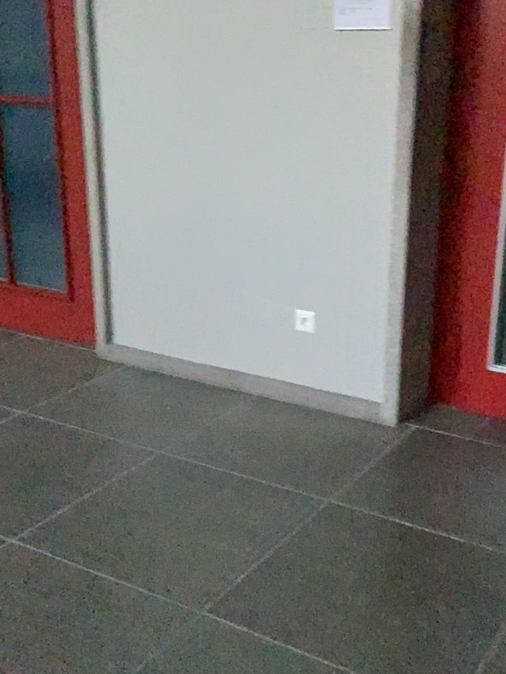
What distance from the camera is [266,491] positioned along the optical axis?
9.68ft

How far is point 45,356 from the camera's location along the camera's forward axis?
4.15 metres

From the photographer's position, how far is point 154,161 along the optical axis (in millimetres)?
3763

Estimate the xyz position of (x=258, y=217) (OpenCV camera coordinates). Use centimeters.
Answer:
(2, -46, 357)

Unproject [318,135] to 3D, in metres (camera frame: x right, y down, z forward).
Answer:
(0.24, -0.73, 3.34)

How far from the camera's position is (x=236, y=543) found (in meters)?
2.65

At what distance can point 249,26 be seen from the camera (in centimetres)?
336

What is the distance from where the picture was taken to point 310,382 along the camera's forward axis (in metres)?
3.64

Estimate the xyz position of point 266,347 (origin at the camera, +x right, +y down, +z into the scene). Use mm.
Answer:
(56, 45, 3713)

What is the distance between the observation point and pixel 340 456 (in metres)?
3.20

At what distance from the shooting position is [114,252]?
3999 millimetres

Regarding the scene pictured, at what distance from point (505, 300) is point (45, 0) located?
227 cm

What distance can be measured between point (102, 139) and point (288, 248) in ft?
3.19

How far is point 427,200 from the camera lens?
3.41 m

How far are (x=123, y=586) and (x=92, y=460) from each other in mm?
776
